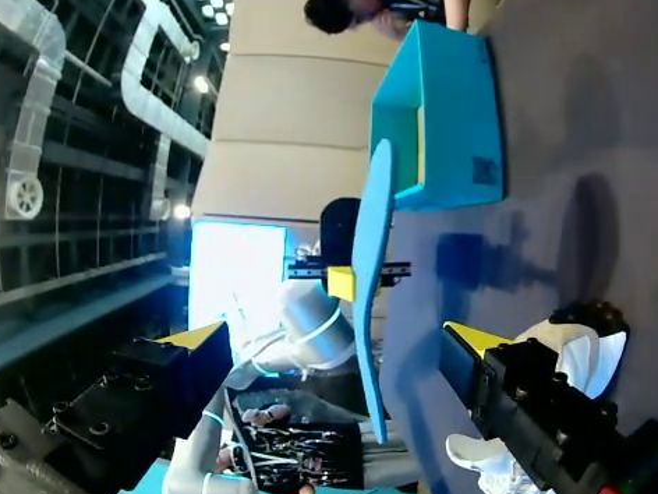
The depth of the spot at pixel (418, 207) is 61 cm.
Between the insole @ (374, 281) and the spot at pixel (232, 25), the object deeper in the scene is the spot at pixel (232, 25).
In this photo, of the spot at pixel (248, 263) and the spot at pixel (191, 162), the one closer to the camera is the spot at pixel (248, 263).
